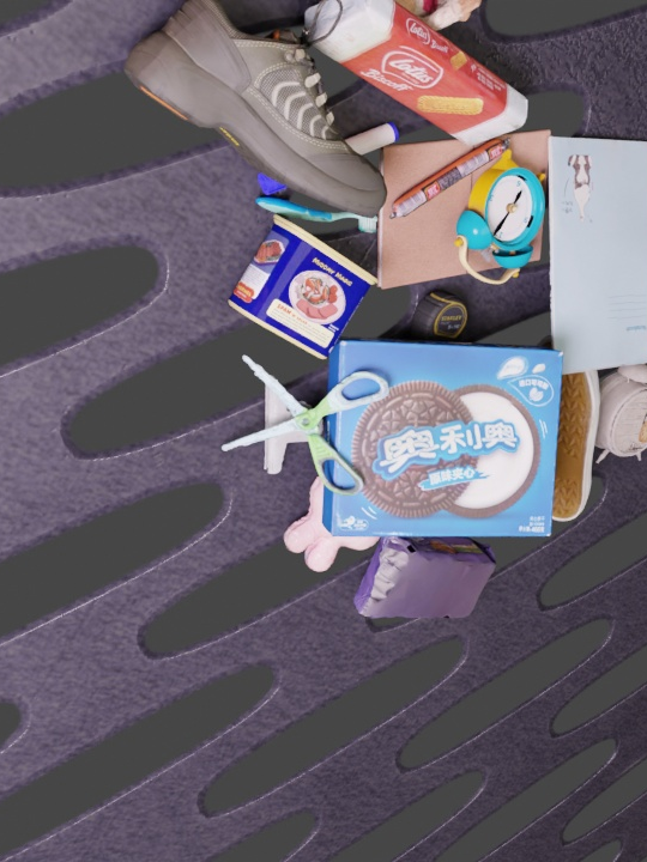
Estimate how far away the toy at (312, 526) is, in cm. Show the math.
Opposite edges: (311, 483), (374, 545)
Real span: about 9.4 cm
Span in pixels = sqrt((374 - 311)^2 + (545 - 483)^2) = 88 px
Focal length: about 1100 px
Distance = focal length * real span / span in pixels = 1100 * 9.4 / 88 = 117.5 cm
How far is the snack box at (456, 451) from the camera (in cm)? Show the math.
Opposite edges: (328, 436), (558, 436)
Real span: about 23.4 cm
Span in pixels = 558 - 328 = 230 px
Distance = focal length * real span / span in pixels = 1100 * 23.4 / 230 = 111.9 cm
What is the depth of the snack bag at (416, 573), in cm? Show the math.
Opposite edges: (363, 576), (491, 576)
Real span: about 14.6 cm
Span in pixels = 491 - 363 = 128 px
Distance = focal length * real span / span in pixels = 1100 * 14.6 / 128 = 125.5 cm
